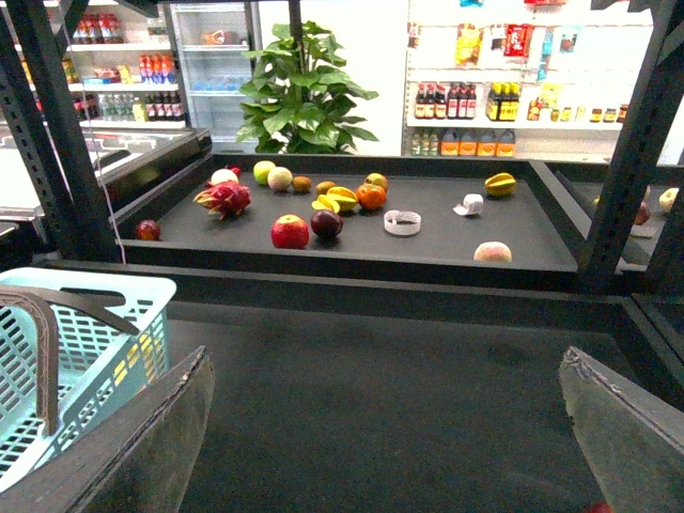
**Which is the far one, the surface at (476, 453) or the surface at (156, 424)?**
the surface at (476, 453)

**From the camera's point of view, is the surface at (526, 325) or the surface at (42, 232) farther away?**
the surface at (42, 232)

**what depth is the surface at (406, 412) at
[meters]**
roughly 0.624 meters

**Could you estimate how far the surface at (595, 435) is from the camera, in meters?**
roughly 0.086 meters

**Estimate the camera's range to the surface at (616, 441). [meters]**
roughly 0.080 meters

